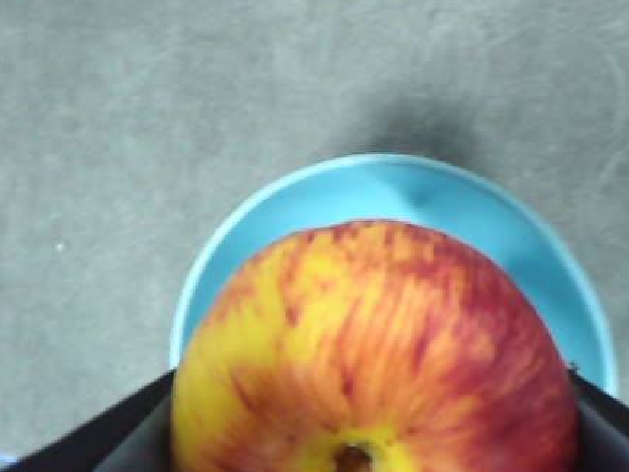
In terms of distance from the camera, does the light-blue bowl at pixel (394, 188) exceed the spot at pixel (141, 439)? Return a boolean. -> True
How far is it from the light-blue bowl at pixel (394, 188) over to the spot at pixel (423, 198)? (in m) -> Approximately 0.009 meters.
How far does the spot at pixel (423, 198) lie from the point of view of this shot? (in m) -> Approximately 0.188 meters.
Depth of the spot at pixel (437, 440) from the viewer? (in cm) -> Approximately 8.9 centimeters.
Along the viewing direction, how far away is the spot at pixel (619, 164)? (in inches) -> Approximately 8.0 inches.
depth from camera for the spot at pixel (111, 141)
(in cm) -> Approximately 25.9 centimeters.
